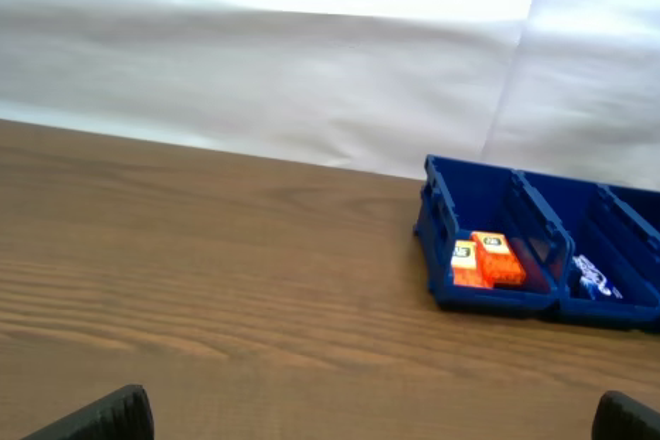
How deep is the orange box near <496, 261> relative to the fingertips, in the gripper's pointing direction? No need to be exact.
294 mm
How far left or right should I steer the arm to line up with the orange box near <496, 261>? No need to be exact.
99 mm to the right
